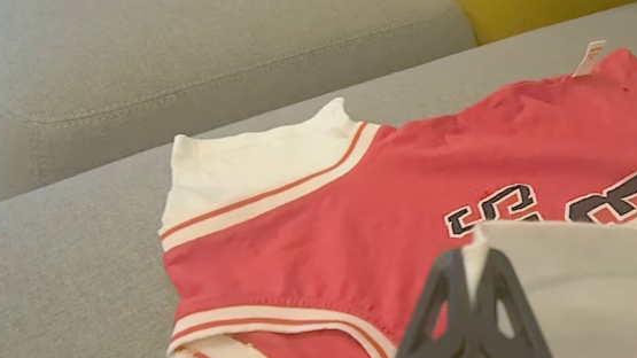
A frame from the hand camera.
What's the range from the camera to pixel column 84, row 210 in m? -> 0.406 m
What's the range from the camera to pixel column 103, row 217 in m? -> 0.395 m
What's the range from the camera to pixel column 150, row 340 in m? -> 0.303 m
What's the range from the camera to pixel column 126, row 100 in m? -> 0.593 m
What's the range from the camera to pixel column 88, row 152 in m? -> 0.581 m
